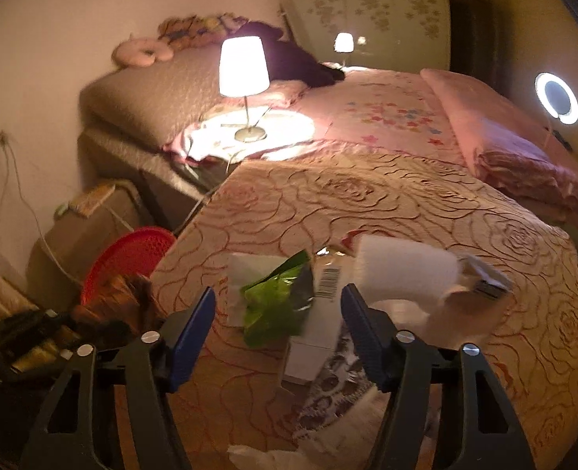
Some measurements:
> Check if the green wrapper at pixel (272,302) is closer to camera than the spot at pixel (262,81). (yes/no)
Yes
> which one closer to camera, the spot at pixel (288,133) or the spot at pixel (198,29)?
The spot at pixel (288,133)
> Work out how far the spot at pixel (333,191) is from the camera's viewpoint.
0.295m
